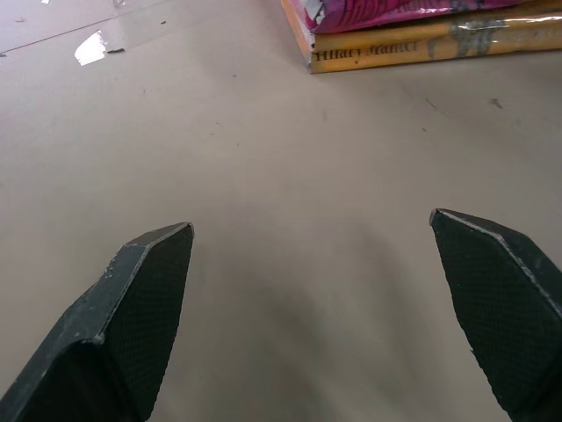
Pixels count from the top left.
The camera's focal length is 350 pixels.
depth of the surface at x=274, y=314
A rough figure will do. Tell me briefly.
The range from the camera to the surface at x=274, y=314 is 11 cm.

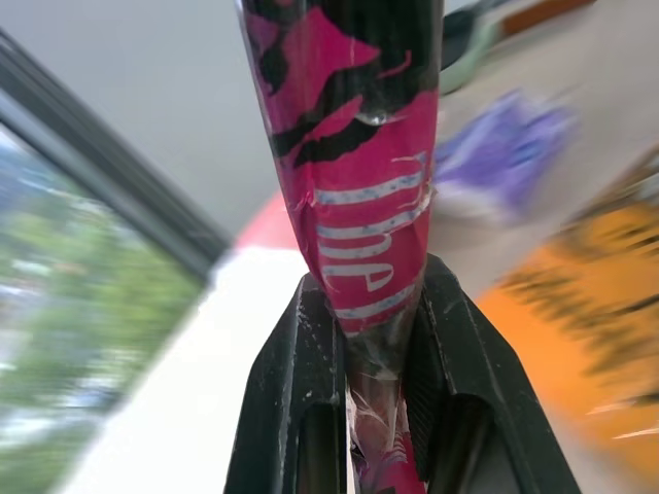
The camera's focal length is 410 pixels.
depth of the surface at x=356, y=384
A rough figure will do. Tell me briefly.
The range from the camera to the surface at x=356, y=384 is 7 cm.

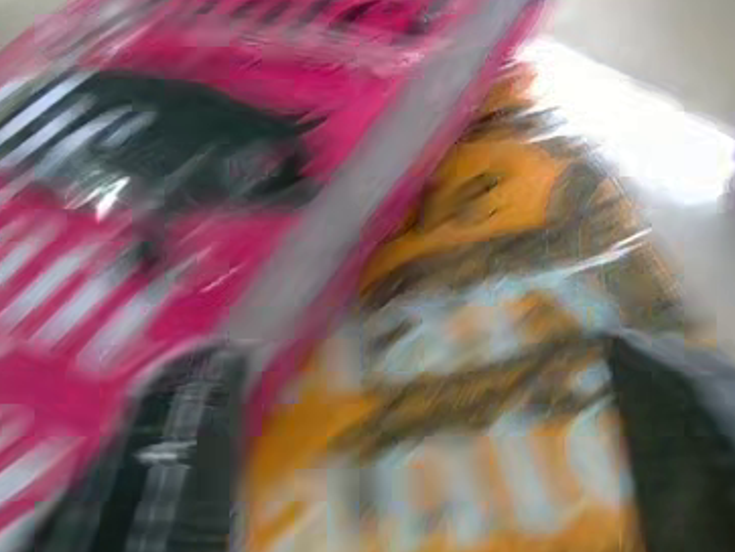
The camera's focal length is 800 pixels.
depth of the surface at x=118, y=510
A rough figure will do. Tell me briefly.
The range from the camera to the surface at x=118, y=510 is 7 cm.

